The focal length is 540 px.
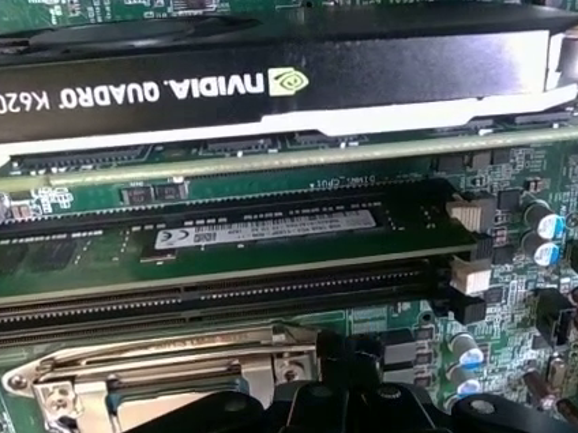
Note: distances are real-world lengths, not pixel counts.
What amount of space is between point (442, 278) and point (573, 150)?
2.10 inches

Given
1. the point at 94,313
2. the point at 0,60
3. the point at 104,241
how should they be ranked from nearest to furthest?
the point at 0,60, the point at 104,241, the point at 94,313

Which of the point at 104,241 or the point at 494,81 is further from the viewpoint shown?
the point at 104,241

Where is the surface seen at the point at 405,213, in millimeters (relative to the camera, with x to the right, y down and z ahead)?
(30, -1, 136)

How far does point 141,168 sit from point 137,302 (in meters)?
0.100

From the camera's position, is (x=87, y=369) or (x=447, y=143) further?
(x=87, y=369)

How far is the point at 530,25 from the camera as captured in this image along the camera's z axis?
65 mm

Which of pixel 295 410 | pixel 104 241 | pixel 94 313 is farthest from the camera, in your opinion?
pixel 94 313

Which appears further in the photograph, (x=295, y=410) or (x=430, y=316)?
(x=430, y=316)

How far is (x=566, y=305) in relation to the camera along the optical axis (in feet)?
0.535

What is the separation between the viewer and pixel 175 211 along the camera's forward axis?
0.143 meters

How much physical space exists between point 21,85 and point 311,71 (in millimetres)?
34

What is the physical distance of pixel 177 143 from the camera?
0.228 feet

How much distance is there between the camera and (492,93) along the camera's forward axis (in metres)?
0.067

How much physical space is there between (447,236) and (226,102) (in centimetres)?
7.8

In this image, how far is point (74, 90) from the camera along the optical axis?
62mm

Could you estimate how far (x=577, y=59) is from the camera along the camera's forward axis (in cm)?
8.1

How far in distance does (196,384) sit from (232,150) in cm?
11.7

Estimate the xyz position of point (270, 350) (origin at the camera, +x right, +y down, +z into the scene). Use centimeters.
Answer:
(-0.6, 4.1, 16.6)

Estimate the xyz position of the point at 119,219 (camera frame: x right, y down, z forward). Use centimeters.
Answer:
(-4.4, 0.1, 14.1)

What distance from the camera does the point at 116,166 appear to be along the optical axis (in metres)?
0.066

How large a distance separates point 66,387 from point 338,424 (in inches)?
4.01

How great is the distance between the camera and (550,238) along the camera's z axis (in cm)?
15.3
